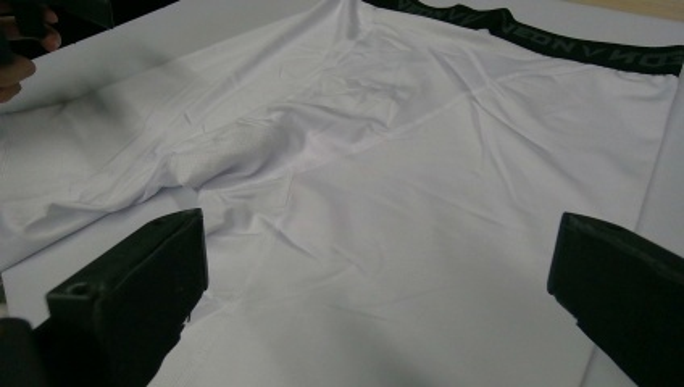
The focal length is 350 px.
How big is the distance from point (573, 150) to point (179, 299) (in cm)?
23.2

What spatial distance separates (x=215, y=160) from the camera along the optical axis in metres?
0.228

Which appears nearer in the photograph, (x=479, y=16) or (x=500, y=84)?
(x=500, y=84)

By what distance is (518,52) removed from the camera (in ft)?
0.941

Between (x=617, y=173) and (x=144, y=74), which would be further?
(x=144, y=74)

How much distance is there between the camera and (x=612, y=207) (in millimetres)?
186

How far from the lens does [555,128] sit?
22.9 centimetres

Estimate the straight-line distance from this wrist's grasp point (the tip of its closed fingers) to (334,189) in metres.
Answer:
0.113

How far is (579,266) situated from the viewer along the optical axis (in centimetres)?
8.0

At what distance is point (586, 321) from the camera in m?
0.080

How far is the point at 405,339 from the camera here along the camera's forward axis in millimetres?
159

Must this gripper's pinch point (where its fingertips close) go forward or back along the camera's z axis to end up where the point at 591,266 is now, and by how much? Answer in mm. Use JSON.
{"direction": "back", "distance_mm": 35}

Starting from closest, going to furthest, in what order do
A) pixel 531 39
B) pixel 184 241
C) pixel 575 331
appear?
pixel 184 241 < pixel 575 331 < pixel 531 39

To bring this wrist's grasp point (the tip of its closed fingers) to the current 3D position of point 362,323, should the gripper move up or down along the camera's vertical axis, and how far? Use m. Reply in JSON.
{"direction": "down", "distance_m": 0.055}

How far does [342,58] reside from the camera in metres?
0.326

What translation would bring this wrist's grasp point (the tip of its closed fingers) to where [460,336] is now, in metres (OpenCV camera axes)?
(0.044, 0.057, 0.044)

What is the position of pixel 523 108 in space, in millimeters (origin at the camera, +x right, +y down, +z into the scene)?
(128, -59, 245)

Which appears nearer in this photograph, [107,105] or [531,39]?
[531,39]

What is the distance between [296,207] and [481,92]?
163 mm

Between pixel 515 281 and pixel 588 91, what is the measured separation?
0.548 ft

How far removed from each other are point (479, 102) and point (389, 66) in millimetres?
88

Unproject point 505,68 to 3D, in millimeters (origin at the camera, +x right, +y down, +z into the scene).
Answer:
(130, -99, 276)

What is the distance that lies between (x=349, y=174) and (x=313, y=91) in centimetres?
10.6

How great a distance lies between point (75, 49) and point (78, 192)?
0.971ft

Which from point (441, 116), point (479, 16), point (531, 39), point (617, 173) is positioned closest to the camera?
point (617, 173)

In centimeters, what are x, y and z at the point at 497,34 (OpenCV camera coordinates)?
(13.6, -13.8, 30.3)

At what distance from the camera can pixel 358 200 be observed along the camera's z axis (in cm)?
21.5
